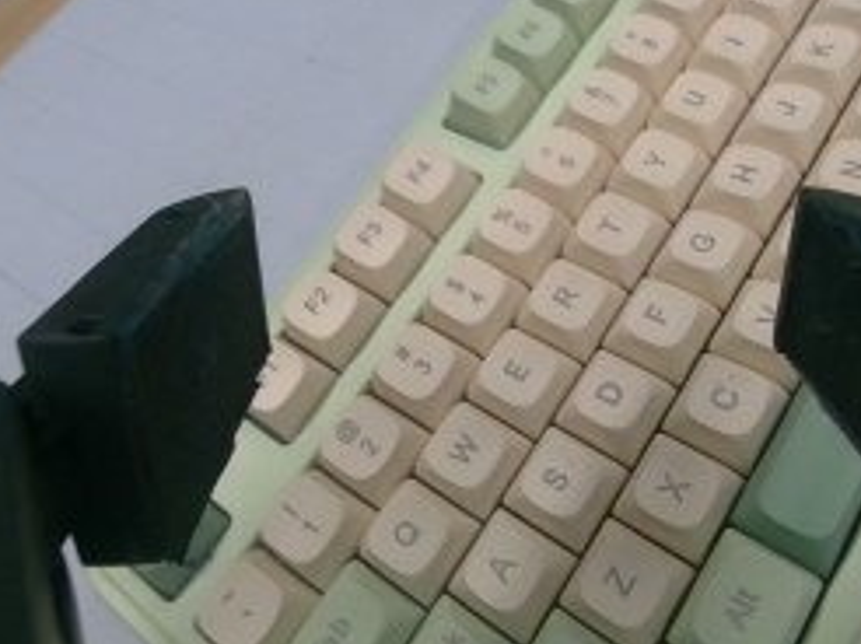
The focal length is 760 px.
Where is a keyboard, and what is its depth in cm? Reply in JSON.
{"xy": [547, 509], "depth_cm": 13.8}
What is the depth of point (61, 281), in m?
0.251
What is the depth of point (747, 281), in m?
0.155
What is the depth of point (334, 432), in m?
0.153
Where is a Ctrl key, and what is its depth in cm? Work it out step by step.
Position in the image: (736, 628)
Edge pixels: (695, 592), (795, 642)
Size in pixels = √((795 - 695)² + (642 - 592)²) = 112 px
True size ≈ 1.7 cm
Depth = focal length × true size / size in pixels = 760 × 1.7 / 112 = 11.5 cm
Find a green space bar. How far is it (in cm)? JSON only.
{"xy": [799, 505], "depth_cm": 12.8}
